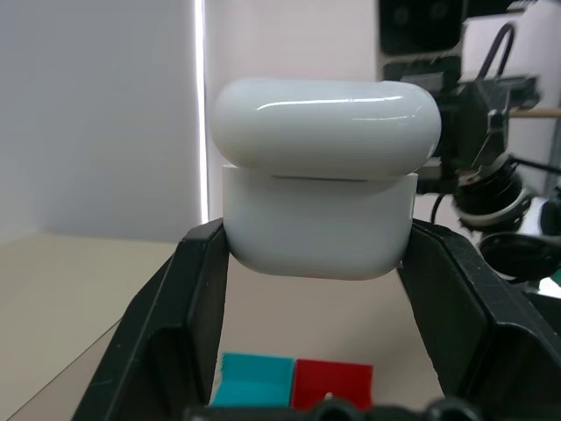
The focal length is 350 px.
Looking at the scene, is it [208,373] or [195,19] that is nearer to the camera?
[208,373]

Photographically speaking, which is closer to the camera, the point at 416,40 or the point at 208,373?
the point at 208,373

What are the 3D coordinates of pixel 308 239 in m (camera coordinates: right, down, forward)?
(0.007, 0.007, 0.090)

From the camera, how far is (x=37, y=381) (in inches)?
13.29

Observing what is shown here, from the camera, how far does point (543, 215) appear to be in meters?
0.312

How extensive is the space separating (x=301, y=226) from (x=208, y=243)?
0.079 ft

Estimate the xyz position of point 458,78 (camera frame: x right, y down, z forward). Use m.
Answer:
(0.087, -0.065, 0.166)

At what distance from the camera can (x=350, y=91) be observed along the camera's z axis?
0.073m

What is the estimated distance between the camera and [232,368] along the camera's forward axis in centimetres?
32.4

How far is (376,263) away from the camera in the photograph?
8.9cm

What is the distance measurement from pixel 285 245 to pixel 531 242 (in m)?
0.301

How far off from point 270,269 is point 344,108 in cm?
4.6

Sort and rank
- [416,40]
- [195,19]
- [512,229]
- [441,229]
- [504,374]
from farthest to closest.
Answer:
1. [195,19]
2. [512,229]
3. [416,40]
4. [441,229]
5. [504,374]

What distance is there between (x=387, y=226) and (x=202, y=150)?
1105mm

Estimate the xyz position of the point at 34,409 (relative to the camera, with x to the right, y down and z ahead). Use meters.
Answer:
(-0.218, 0.175, 0.303)

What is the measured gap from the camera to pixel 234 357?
322mm

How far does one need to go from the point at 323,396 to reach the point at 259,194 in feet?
0.930

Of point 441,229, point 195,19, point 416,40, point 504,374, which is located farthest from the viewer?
point 195,19

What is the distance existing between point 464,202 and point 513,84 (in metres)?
0.180

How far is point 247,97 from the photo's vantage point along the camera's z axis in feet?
0.241

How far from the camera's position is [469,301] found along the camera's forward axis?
0.206 feet

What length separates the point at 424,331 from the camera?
0.268ft

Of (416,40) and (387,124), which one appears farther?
(416,40)
